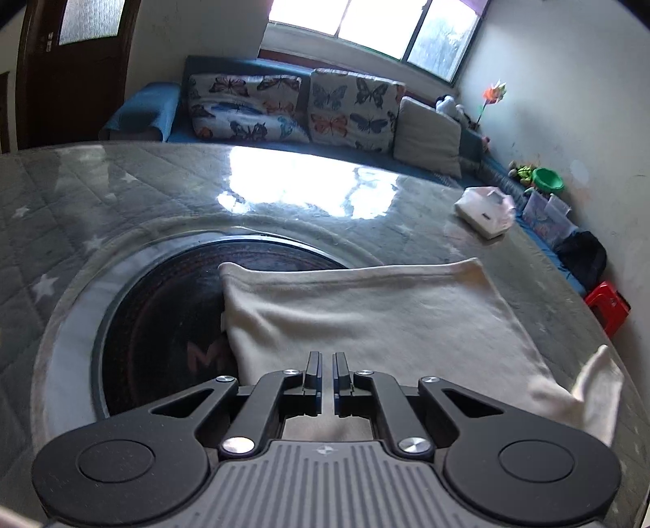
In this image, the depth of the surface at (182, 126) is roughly 1213 millimetres.
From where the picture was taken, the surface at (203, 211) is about 273 millimetres away.
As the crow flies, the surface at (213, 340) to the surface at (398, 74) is 2950 millimetres.
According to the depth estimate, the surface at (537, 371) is 242 millimetres from the camera.
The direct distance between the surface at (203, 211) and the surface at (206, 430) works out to 248 millimetres.
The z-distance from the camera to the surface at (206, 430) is 70 millimetres.
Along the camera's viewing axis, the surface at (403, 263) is 311 millimetres out.
